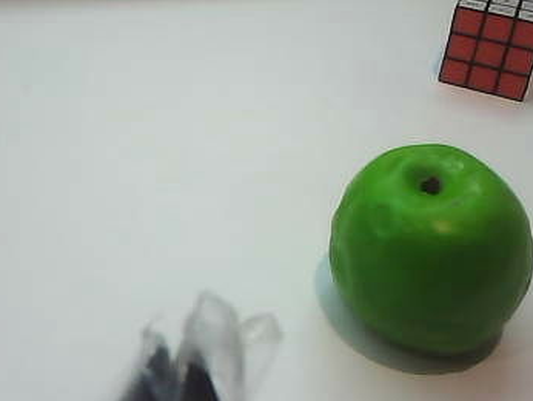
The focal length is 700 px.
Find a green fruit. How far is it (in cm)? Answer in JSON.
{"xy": [433, 244], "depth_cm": 25.5}
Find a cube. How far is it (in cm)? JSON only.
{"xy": [498, 20], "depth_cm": 45.7}
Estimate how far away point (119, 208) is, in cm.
34.9
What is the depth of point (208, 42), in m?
0.519
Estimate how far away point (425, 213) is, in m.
0.260
